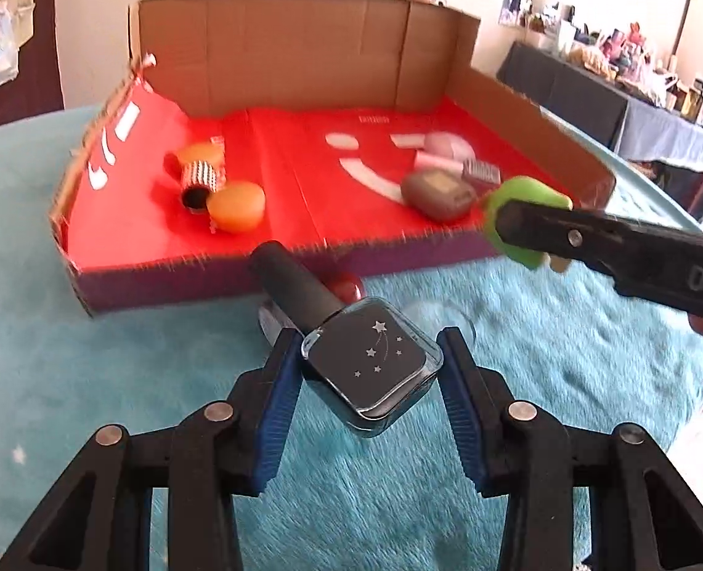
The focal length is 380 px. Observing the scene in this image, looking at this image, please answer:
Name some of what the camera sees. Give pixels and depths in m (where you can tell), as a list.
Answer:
- dark square bottle (371,369): 0.105 m
- teal blanket (32,372)
- tray (199,273): 0.168 m

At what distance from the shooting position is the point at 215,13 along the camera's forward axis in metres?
0.275

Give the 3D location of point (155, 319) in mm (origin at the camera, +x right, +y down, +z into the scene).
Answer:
(-103, 20, 182)

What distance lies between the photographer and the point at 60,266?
0.192 m

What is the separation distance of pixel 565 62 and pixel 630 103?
0.406 meters

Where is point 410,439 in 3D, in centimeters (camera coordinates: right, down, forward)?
(2.5, 6.8, 15.7)

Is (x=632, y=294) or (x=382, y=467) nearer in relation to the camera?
(x=632, y=294)

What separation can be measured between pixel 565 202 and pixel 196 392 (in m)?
0.184

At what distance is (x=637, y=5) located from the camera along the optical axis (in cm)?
113.2

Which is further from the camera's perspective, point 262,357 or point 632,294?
point 262,357

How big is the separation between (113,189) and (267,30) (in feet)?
0.735

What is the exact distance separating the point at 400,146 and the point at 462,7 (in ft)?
4.146

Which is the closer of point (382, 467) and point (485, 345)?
point (382, 467)

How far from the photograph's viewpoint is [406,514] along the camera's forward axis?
0.435ft

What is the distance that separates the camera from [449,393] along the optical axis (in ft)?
0.330

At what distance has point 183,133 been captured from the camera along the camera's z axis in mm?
311

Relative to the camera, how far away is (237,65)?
0.323 metres

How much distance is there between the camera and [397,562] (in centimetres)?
11.8
